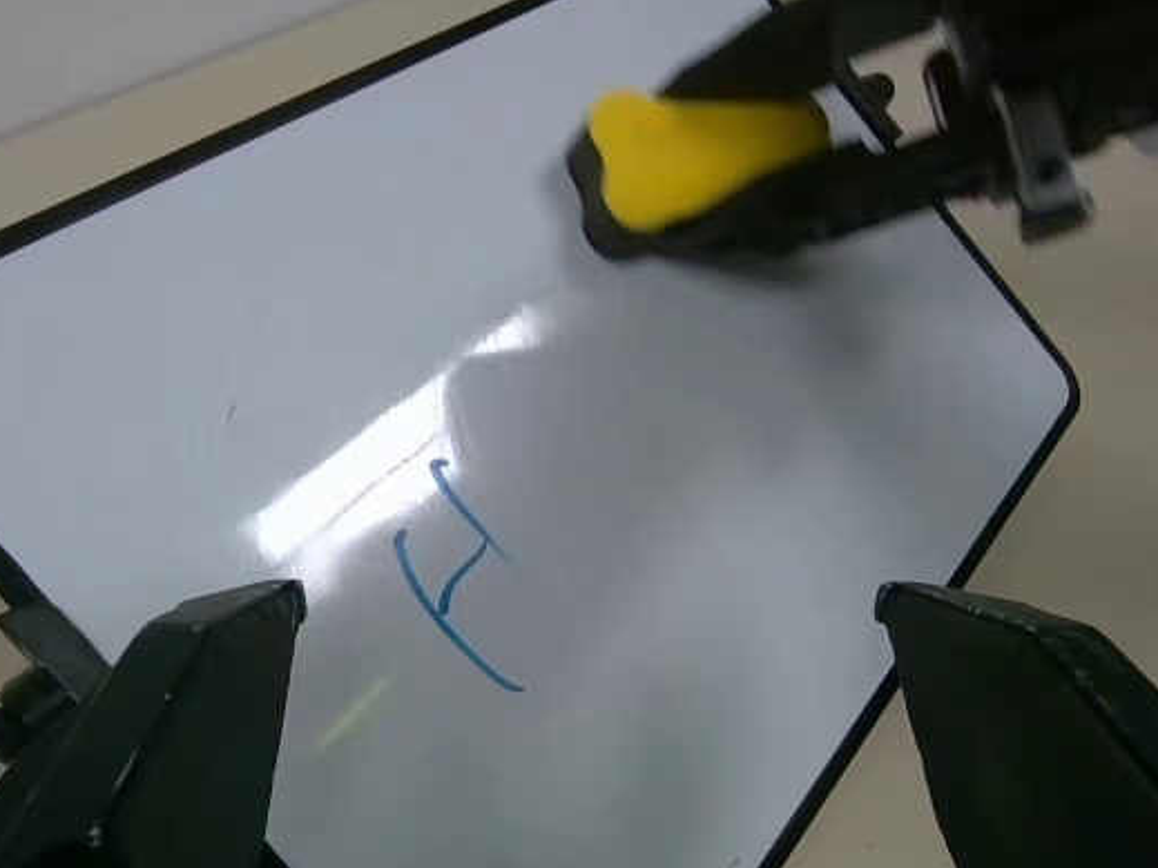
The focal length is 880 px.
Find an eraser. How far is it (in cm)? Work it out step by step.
Pixel: (701, 159)
Edge pixels: (601, 162), (799, 162)
Size in pixels = 799 - 601 = 198 px
Physical size ≈ 4.7 cm
Depth = focal length · physical size / size in pixels = 880 · 4.7 / 198 = 20.9 cm
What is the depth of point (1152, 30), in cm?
17.7
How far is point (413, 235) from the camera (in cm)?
19.4
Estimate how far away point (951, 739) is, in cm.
8.9
